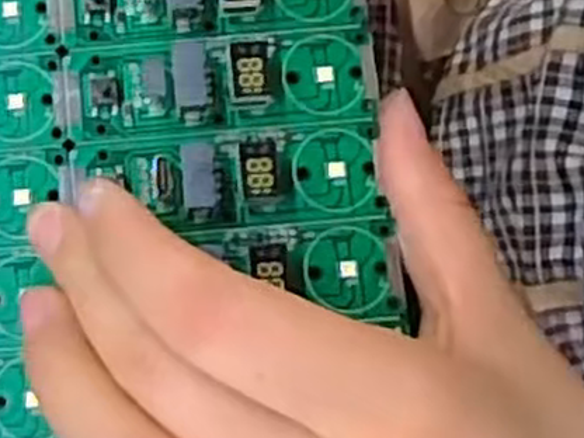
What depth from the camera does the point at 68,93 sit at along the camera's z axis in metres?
0.217

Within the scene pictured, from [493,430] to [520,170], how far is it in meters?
0.175

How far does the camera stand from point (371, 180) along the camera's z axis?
222 millimetres

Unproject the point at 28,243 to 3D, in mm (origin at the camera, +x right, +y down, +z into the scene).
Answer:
(-57, 6, 212)

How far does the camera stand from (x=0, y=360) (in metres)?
0.209

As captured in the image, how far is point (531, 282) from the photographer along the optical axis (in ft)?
1.144

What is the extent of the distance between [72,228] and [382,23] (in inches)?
9.09

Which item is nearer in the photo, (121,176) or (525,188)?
(121,176)

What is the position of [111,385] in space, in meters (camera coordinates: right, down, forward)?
(-0.033, 0.031, 0.185)

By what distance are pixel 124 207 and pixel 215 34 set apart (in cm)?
5.4

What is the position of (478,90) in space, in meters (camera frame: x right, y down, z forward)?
(0.069, -0.049, 0.387)

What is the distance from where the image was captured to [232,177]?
21.9 cm

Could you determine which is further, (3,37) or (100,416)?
(3,37)

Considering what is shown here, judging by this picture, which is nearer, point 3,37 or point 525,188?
point 3,37

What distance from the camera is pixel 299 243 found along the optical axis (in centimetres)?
21.9

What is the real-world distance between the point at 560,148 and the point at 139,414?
20.9 cm

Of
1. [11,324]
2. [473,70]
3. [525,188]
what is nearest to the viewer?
[11,324]

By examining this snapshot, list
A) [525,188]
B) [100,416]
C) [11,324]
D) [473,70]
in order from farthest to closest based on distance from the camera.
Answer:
[473,70] → [525,188] → [11,324] → [100,416]

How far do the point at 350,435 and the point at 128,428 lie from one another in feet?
0.130

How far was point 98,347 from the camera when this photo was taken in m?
0.188

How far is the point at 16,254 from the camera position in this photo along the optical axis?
0.696ft

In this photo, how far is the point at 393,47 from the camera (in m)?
0.400

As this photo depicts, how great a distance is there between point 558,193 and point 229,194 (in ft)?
0.530
